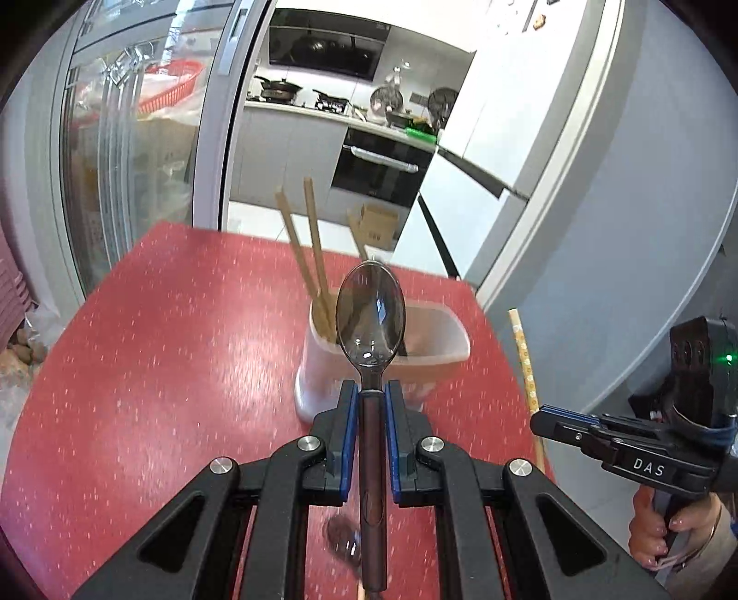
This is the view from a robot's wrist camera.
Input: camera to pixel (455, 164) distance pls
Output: About 94.2 centimeters from the camera.
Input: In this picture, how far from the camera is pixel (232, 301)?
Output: It's roughly 39.7 centimeters from the lens.
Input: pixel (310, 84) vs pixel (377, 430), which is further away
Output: I'd go with pixel (310, 84).
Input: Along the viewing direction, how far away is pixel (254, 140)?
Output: Looks like 156.1 centimeters.
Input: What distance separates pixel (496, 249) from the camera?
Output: Pixel (496, 249) sits about 65.7 centimeters away.
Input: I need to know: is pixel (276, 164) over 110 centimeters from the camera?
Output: yes
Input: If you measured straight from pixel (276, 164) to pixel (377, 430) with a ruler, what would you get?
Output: ~204.2 centimeters
